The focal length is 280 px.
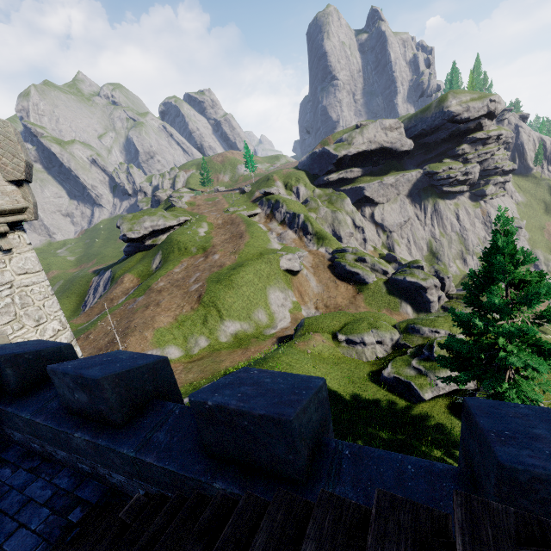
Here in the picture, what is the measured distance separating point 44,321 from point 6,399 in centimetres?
595

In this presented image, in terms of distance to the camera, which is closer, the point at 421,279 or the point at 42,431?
the point at 42,431

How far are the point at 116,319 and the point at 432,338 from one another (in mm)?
33383

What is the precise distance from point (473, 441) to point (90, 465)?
556 centimetres

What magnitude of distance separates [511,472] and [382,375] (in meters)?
19.9

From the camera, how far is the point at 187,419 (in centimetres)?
425

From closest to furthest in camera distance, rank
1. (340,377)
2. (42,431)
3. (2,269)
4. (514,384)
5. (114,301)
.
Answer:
1. (42,431)
2. (2,269)
3. (514,384)
4. (340,377)
5. (114,301)

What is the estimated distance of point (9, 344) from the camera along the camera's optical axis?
6238 mm

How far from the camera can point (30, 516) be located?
4.30 meters

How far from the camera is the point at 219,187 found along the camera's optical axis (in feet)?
255

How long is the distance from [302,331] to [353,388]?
7924 millimetres

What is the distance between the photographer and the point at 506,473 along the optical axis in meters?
2.05

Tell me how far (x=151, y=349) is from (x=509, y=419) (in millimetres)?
29434

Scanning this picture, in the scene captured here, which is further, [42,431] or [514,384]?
[514,384]

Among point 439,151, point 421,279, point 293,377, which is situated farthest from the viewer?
point 439,151

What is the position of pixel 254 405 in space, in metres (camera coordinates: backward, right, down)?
(-2.99, -0.23, 1.41)

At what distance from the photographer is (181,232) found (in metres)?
48.8

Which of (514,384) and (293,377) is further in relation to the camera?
(514,384)

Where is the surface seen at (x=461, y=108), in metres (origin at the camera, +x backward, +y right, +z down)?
(-61.84, 41.65, -37.59)

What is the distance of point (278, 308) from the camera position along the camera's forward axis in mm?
34562

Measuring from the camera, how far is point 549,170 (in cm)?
7838

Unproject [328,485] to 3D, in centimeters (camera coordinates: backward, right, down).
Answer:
(-301, 58, 230)

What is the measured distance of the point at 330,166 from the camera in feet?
219
